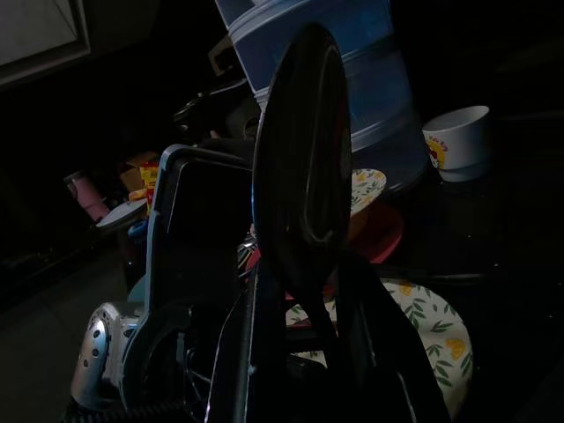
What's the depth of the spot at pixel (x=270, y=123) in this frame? 7.8 centimetres
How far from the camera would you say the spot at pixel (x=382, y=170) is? 53.3 centimetres
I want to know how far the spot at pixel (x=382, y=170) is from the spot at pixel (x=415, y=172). 5.8 centimetres
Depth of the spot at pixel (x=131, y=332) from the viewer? 22.5 centimetres
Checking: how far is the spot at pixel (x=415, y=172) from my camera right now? 54.7 centimetres
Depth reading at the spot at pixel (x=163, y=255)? 17.7 centimetres
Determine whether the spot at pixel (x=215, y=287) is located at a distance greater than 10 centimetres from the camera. Yes
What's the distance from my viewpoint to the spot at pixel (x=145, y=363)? 15.8 centimetres
